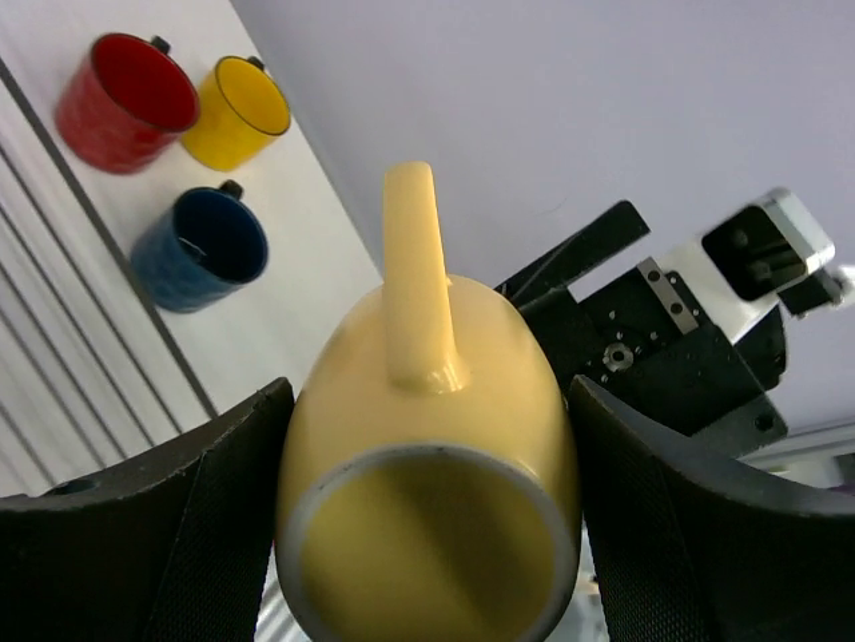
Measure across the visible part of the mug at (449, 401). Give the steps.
Actual span ≈ 6.0 cm
Edges: (297, 401), (563, 401)
Apparent span = 563 − 297 = 266 px
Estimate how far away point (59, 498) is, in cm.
6.8
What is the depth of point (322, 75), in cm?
74.7
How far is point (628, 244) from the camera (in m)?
0.256
